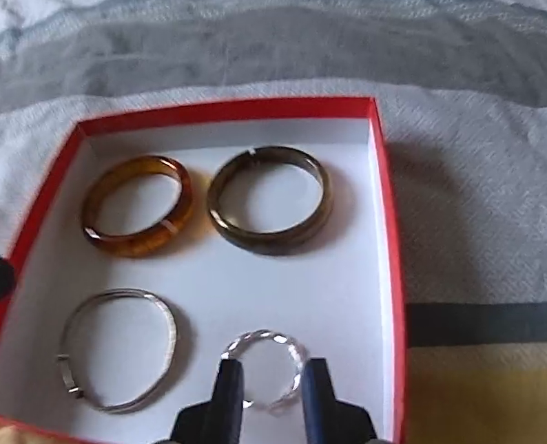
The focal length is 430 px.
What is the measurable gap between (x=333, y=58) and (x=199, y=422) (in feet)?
1.047

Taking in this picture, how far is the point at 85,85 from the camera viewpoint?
13.78 inches

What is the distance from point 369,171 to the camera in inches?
10.02

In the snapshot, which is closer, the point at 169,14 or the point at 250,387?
the point at 250,387

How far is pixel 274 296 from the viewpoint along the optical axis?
0.700ft

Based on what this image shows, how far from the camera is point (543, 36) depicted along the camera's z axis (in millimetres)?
369

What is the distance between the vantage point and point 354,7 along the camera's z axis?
1.339 ft

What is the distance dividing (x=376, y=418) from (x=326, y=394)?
90 millimetres

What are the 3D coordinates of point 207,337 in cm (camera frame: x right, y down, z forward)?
(-3.3, 5.7, 20.3)

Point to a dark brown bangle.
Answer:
[269, 198]

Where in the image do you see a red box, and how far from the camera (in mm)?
[393,238], 185 mm

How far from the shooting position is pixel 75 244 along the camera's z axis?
0.804ft

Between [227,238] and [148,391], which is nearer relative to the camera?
[148,391]

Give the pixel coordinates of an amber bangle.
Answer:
[139,205]

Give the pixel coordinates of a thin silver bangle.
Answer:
[169, 341]

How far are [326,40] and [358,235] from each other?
0.707 feet

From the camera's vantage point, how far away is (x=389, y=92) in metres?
0.298

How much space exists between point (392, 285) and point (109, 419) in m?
0.149

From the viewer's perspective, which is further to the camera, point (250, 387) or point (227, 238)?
point (227, 238)

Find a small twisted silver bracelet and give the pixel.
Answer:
(272, 341)

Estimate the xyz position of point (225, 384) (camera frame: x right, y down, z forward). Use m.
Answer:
(-0.012, 0.041, 0.102)

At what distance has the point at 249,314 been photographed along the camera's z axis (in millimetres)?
209
